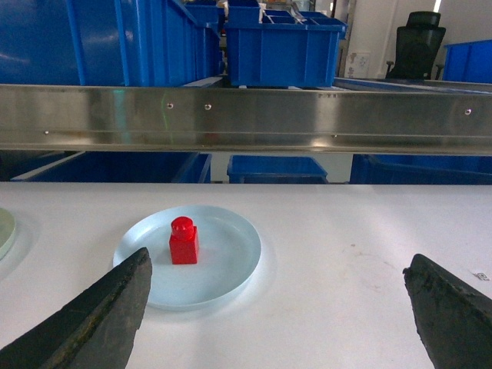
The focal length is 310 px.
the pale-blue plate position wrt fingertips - left by 3.9 cm / down by 20.4 cm / forward by 20.8 cm
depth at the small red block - 36.3 cm
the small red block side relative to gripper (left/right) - left
